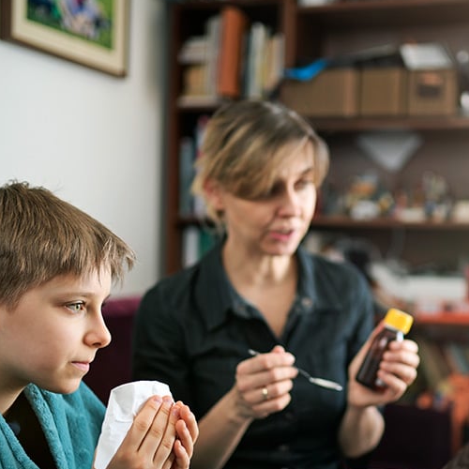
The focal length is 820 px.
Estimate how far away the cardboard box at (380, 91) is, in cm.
292.6
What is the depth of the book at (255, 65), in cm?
315.6
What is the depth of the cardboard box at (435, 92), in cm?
287.9
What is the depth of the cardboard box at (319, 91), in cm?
296.9
